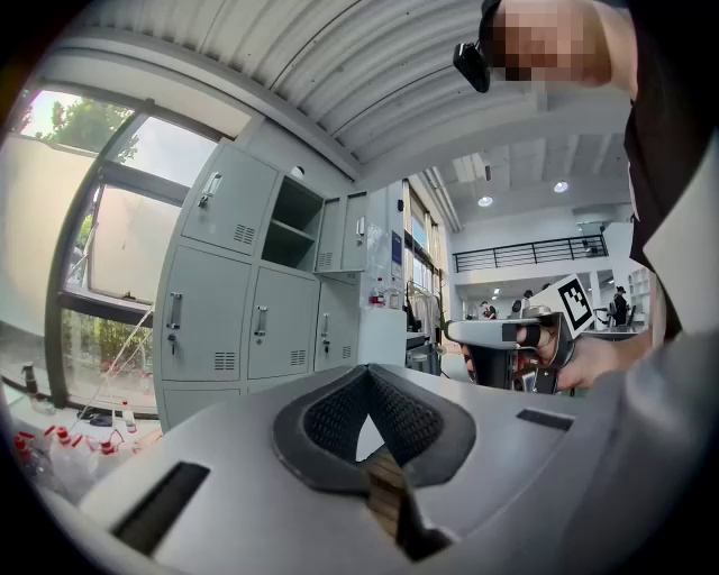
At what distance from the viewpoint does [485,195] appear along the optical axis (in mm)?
4094

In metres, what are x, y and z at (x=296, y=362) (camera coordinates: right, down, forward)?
(-0.273, 0.332, 0.665)

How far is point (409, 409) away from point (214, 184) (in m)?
0.80

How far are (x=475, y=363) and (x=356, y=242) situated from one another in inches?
25.61

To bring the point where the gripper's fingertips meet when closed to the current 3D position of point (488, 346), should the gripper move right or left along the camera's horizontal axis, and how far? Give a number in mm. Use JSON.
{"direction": "right", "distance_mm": 126}

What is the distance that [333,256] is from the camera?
76.5 centimetres

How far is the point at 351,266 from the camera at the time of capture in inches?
28.53

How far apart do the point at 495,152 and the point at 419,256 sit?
127.91 inches

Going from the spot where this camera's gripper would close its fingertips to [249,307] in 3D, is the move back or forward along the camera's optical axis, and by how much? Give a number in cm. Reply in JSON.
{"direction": "forward", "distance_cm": 44.2}

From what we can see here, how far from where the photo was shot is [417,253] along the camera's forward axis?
3726 mm

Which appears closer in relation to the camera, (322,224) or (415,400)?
(415,400)

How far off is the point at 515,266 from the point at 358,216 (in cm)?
570.1

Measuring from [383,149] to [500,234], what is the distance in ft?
17.12

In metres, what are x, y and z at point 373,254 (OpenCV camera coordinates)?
(0.104, -0.234, 1.293)

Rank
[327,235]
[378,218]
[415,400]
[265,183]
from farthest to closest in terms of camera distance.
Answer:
1. [378,218]
2. [327,235]
3. [265,183]
4. [415,400]

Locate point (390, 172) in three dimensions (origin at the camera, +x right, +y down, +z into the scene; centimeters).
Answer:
(30.7, -113.7, 152.2)

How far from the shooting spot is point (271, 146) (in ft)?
3.39

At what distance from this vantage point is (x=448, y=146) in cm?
111.2

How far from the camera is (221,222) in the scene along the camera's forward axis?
0.48 meters

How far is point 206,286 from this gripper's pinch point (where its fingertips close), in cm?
60.8

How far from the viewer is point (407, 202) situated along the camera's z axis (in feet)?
11.50

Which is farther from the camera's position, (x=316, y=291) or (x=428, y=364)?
(x=428, y=364)

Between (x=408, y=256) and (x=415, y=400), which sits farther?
(x=408, y=256)

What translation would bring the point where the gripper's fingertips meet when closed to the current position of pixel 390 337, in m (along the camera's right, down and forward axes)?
(0.205, 0.319, 1.044)

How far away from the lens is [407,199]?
11.601ft

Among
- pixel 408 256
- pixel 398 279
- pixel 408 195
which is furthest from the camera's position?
pixel 408 195

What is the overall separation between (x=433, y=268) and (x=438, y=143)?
3.66 metres
